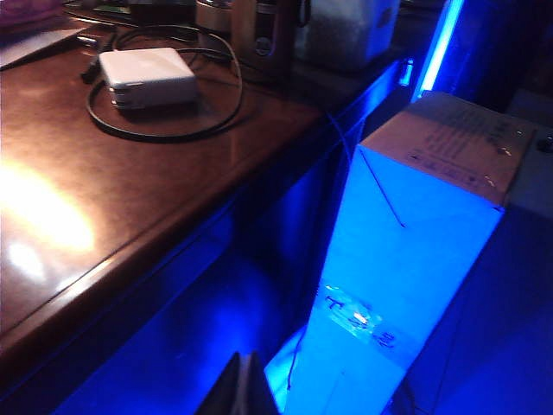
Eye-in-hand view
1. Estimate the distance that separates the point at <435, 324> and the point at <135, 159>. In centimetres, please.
29.2 centimetres
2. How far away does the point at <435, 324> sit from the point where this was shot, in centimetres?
34.9 centimetres
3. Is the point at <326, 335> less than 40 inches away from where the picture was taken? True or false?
True
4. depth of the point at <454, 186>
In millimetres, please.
280 millimetres
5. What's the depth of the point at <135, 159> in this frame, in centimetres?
31.7 centimetres
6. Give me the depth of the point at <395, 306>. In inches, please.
14.4 inches
